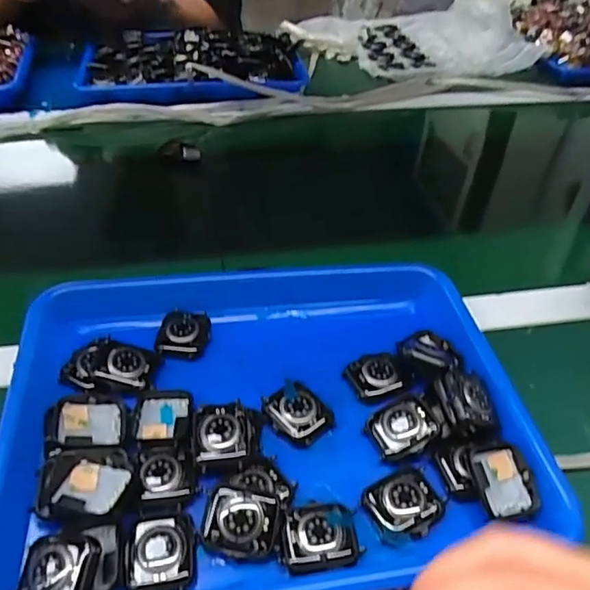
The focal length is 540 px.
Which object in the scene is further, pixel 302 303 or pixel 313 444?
pixel 302 303

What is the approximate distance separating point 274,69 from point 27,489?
65.6cm

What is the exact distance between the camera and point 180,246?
127.3 cm

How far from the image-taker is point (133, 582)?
28.5cm

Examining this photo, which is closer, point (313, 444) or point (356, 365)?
point (313, 444)

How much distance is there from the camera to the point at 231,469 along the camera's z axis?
0.33 metres

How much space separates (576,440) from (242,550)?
25.2 cm

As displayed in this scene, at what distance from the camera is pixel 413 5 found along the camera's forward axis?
2353 millimetres

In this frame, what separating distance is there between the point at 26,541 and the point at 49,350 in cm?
12.7

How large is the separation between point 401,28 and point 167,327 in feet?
2.80

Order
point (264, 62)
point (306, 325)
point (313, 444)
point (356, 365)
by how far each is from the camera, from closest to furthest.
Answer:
1. point (313, 444)
2. point (356, 365)
3. point (306, 325)
4. point (264, 62)

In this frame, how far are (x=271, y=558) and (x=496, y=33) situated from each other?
95.7cm

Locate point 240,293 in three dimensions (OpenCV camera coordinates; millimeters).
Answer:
(-44, -1, 443)

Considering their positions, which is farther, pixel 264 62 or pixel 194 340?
pixel 264 62

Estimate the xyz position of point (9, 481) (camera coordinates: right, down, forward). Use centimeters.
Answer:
(-16.3, 10.6, 30.9)

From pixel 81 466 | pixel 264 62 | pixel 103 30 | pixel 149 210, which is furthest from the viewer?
pixel 149 210

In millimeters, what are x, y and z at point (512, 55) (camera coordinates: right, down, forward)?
(355, -389, 883)

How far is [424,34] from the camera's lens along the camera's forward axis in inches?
39.42

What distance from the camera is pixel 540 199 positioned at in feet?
5.94

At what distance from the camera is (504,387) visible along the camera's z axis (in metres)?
0.37

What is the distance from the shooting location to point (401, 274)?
455 millimetres

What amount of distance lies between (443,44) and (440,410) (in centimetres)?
81.3

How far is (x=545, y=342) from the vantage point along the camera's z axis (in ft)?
1.46
